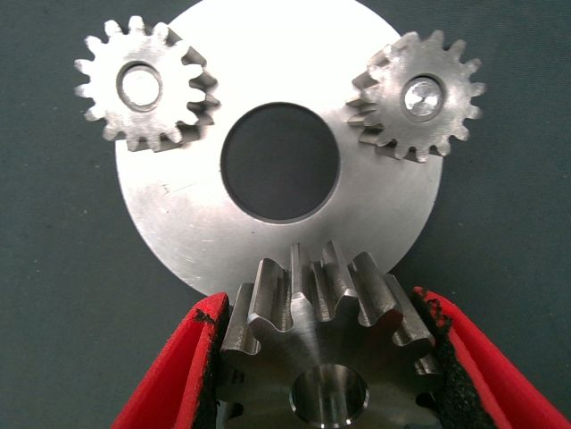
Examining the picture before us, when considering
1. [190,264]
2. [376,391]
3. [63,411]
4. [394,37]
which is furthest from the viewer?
[63,411]

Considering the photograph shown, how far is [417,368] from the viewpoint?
0.244ft

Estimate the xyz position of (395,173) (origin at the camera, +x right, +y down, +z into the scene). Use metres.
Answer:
(0.044, -0.015, 0.145)

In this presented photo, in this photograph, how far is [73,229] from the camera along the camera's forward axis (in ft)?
0.51

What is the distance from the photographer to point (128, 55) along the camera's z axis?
108 mm

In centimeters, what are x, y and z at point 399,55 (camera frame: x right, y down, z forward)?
(3.5, -5.0, 11.0)

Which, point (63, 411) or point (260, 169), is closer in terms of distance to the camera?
point (260, 169)

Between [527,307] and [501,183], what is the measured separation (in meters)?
0.07

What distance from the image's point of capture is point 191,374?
0.07 m

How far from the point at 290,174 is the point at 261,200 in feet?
0.06

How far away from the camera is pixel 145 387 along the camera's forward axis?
0.06 metres

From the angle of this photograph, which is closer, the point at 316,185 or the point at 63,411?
the point at 316,185

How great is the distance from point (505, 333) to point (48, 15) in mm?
252

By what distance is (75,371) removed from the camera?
0.561 ft

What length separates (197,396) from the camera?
0.06 meters

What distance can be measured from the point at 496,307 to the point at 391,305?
13.2cm

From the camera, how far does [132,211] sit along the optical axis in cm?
14.6

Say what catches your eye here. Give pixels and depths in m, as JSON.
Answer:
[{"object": "larger gear", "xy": [326, 357], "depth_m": 0.072}]
